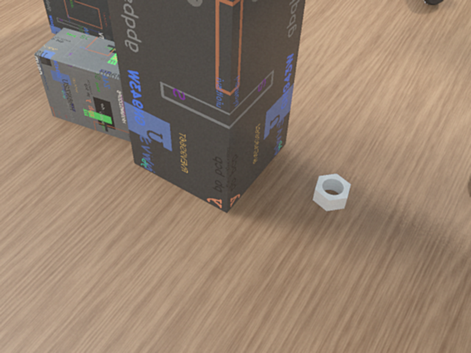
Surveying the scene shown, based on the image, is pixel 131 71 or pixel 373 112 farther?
pixel 373 112

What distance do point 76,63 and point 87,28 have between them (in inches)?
3.86

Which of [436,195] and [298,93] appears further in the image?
[298,93]

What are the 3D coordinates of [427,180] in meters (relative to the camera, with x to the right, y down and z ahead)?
(0.121, 0.003, 0.338)

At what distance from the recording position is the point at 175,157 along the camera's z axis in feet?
1.011

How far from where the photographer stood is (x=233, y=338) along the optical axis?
26.5 centimetres

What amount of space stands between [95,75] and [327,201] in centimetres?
15.6

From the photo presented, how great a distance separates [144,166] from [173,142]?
4.3 cm

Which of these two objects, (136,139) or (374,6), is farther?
(374,6)

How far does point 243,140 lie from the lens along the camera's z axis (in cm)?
28.7

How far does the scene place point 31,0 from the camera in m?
0.463

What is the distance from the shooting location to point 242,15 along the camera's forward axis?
0.737ft

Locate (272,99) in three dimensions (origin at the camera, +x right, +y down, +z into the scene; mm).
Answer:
(21, -43, 298)

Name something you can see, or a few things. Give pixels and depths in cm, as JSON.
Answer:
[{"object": "box", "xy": [84, 81], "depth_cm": 32.8}]

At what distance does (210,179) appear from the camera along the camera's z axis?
0.302 meters

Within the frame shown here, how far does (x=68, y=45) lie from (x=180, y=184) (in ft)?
0.367

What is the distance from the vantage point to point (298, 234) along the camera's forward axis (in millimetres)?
308

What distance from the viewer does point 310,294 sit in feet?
0.926
